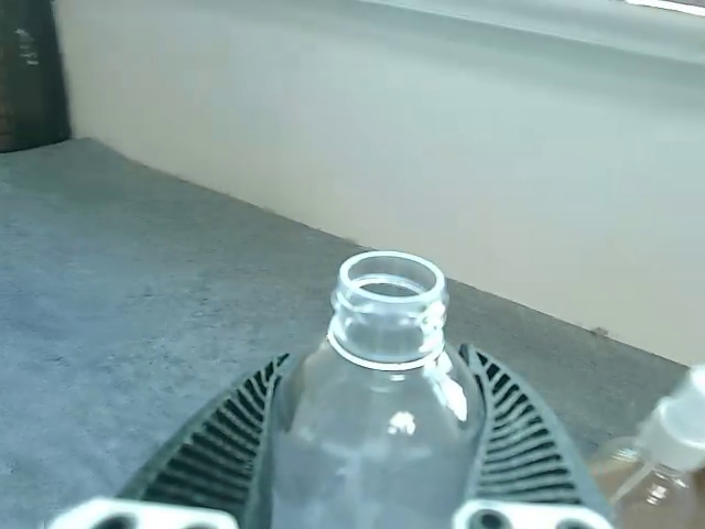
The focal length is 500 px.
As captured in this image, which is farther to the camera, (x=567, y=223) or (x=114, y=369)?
(x=567, y=223)

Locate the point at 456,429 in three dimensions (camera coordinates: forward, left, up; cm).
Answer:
(10.0, -1.8, -3.3)

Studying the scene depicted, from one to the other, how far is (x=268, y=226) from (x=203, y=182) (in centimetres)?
14.3

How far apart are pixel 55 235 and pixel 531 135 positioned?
1.495ft

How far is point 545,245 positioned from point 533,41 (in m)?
0.18

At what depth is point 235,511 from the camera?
81mm

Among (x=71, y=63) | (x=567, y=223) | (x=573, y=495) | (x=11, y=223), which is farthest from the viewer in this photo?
(x=71, y=63)

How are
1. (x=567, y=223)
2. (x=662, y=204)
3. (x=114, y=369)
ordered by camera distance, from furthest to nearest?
1. (x=567, y=223)
2. (x=662, y=204)
3. (x=114, y=369)

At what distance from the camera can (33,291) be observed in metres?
0.40

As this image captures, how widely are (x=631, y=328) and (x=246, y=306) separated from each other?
346 mm

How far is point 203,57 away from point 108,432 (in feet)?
1.45

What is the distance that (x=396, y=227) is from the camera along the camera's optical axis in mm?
535

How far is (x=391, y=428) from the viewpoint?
0.319 ft

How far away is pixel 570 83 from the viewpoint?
0.41 metres

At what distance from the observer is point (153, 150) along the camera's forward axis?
673 millimetres

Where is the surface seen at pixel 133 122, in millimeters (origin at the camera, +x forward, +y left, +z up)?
(672, 312, 192)

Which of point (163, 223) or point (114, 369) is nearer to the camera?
point (114, 369)

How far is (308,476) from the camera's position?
102mm

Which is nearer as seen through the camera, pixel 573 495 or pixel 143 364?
pixel 573 495

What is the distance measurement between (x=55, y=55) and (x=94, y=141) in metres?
0.12

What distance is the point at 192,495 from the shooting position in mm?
80

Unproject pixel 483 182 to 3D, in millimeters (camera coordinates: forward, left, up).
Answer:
(473, -112, 79)

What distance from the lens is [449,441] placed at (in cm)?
9.9
